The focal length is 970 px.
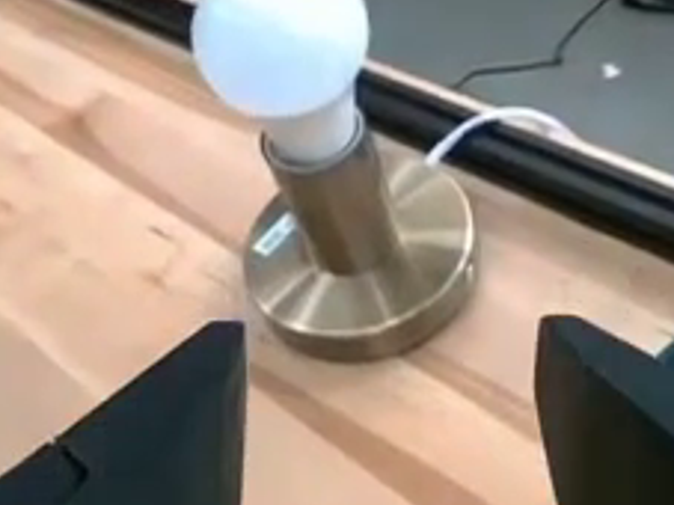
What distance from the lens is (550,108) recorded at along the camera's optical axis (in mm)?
1726

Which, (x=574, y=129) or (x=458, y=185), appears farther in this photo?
(x=574, y=129)

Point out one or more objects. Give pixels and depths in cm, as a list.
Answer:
- white ball lamp (313, 144): 33.2 cm

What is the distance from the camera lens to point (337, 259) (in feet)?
1.241

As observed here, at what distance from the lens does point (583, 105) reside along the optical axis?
171.9cm

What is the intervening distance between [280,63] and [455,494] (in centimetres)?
15.5

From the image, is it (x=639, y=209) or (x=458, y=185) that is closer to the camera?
(x=639, y=209)

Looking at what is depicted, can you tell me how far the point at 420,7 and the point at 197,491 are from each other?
2.038 m

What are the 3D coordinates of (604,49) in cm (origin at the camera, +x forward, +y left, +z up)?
(181.7, -50.7, 38.9)

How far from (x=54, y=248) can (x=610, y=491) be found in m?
0.407

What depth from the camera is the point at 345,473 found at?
0.345 metres

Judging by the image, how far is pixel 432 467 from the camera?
34.0cm

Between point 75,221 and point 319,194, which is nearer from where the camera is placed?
point 319,194

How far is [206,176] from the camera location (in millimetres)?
475

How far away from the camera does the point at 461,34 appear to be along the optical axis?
6.361 ft

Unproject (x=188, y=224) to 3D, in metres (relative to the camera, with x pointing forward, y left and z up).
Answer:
(0.453, 0.070, 0.014)

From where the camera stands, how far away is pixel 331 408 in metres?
0.366
